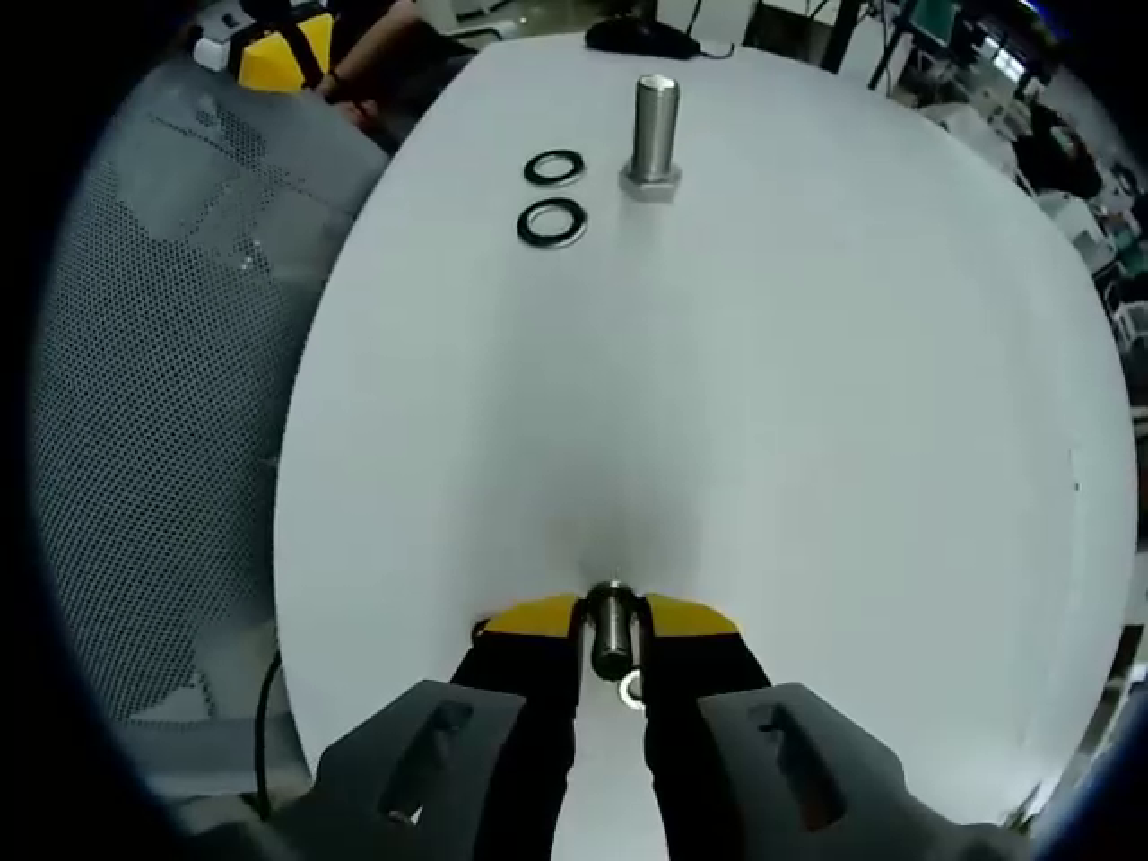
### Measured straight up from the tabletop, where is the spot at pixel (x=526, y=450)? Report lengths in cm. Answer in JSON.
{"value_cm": 0.0}

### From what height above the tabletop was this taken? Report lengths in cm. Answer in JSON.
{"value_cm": 14.4}

